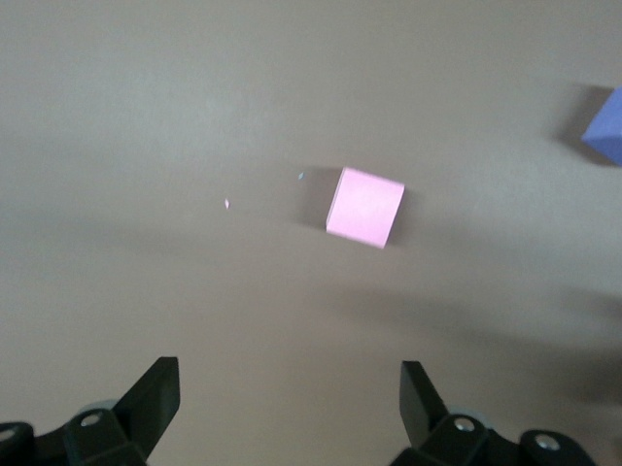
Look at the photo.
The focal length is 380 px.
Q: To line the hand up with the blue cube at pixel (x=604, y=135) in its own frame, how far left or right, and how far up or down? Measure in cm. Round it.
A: It's 30 cm right and 14 cm up.
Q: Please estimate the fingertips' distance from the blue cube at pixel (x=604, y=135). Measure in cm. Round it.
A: The gap is 40 cm.
